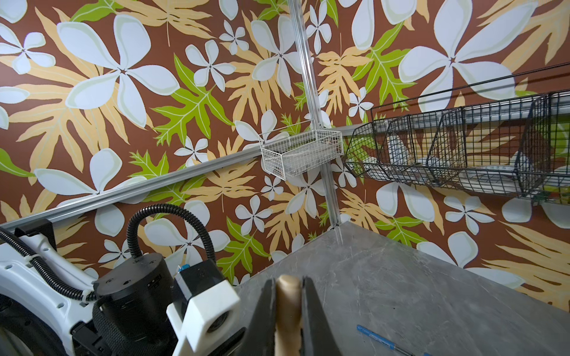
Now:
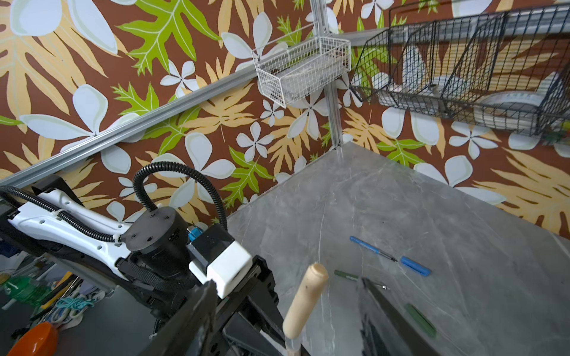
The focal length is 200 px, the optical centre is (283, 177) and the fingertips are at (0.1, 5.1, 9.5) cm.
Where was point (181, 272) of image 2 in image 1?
[147, 337]
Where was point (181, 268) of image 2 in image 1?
[149, 331]
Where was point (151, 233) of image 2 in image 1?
[130, 278]
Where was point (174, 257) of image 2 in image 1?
[146, 310]
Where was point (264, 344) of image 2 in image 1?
out of view
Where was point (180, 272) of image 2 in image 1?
[147, 337]
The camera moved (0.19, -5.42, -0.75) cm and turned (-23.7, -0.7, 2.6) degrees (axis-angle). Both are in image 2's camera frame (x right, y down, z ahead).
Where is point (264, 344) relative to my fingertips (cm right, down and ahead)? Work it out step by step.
Same point in image 1: out of view, so can't triangulate
Depth by eye ≈ 18.2 cm
Right of the camera ≈ -1.7 cm
Down from the camera ≈ 14.2 cm
Offset = (right, down, depth) − fingertips = (-1.7, 14.2, 18.2) − (0.1, 5.1, 9.5) = (-1.8, 9.1, 8.7) cm
Would the fingertips close on that exact spot? no
